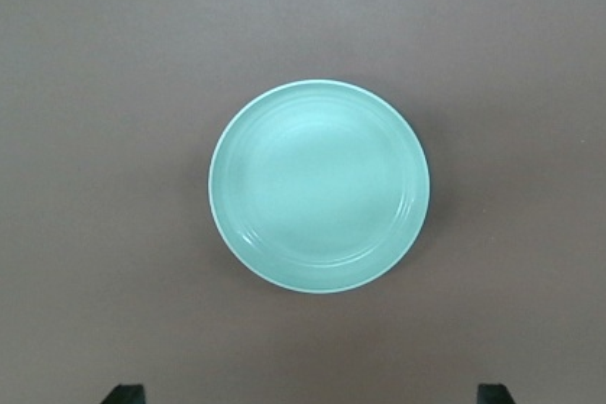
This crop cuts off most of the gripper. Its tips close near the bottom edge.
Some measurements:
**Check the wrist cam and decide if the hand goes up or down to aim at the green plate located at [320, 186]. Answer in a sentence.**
That's a move up.

